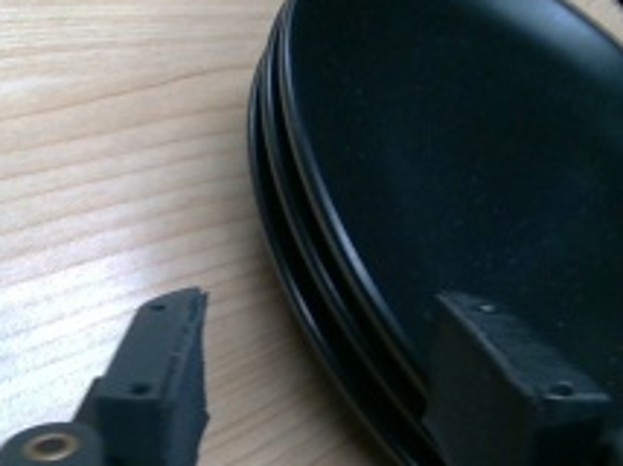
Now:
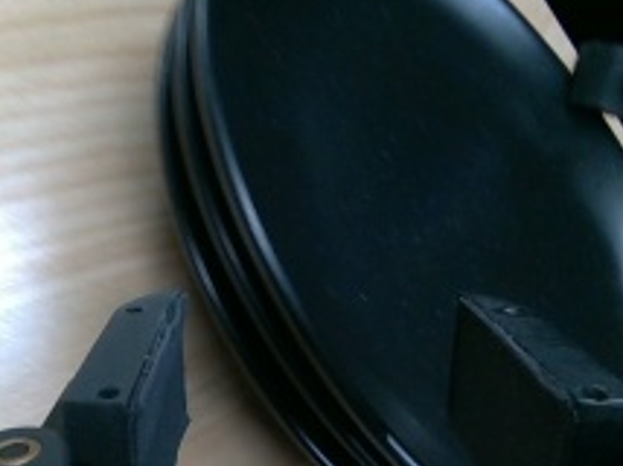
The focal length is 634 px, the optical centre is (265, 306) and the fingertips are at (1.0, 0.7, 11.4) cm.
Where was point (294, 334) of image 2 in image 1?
[398, 360]
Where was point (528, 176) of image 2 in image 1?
out of view
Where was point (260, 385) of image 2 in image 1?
[365, 415]
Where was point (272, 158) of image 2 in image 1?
[363, 196]
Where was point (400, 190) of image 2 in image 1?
[493, 219]
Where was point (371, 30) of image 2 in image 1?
[450, 66]
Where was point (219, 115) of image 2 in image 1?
[309, 149]
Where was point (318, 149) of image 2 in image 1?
[407, 185]
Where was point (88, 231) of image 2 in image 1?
[188, 277]
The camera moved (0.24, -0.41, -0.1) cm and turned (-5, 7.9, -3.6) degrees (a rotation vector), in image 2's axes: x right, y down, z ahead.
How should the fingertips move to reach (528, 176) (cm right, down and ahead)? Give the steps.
In image 1: out of view, so can't triangulate
Depth ≈ 23.9 cm
Right of the camera = (x − centre x) × depth / focal length = (528 − 265) × 23.9 / 634 = 9.9 cm
Down from the camera = (y − centre y) × depth / focal length = (176 − 306) × 23.9 / 634 = -4.9 cm
From the fingertips = (right, down, depth) − fingertips = (9.9, -4.9, 23.9) − (1.0, 0.7, 11.4) = (8.9, -5.6, 12.5) cm
Would the fingertips close on that exact spot? no
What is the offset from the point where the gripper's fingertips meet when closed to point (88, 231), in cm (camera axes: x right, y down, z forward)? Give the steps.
In image 1: (188, 277)
Lens distortion: small
With the camera's turn undone = (188, 277) rotated by (5, -7.9, 3.6) degrees = (100, 212)
Parallax in y = 212 − 231 = -19 px
Pixels from centre = 212 − 306 = -94 px
Depth = (focal length × move down − pixels from centre × move ahead) / parallax = (634 × (-0.41) − (-94) × (-0.1)) / (-19) = (-259.94 − 9.4) / (-19) = -269.34 / (-19) = 14.2 cm
Right of the camera = (x − centre x) × depth / focal length = (88 − 265) × 14.2 / 634 = -4.0 cm
Down from the camera = (y − centre y) × depth / focal length = (231 − 306) × 14.2 / 634 = -1.7 cm
From the fingertips = (right, down, depth) − fingertips = (-4.0, -1.7, 14.2) − (1.0, 0.7, 11.4) = (-5.0, -2.4, 2.8) cm
Would the fingertips close on that exact spot? no
